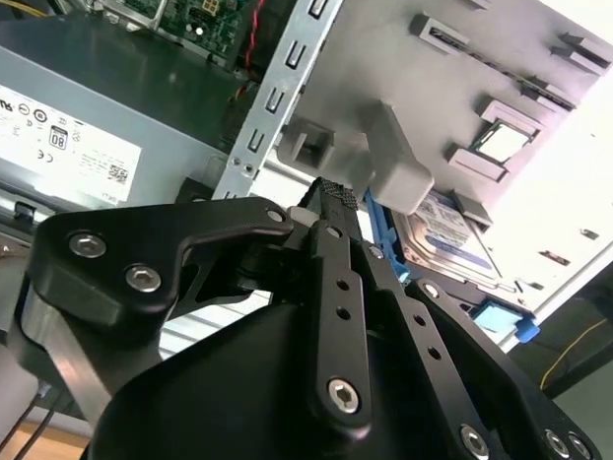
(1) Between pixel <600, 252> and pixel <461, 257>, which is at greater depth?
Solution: pixel <600, 252>
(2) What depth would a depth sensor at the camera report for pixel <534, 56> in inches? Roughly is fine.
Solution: 12 inches
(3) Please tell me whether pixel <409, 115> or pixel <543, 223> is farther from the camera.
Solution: pixel <543, 223>
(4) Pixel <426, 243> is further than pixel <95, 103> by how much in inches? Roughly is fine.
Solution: 3 inches
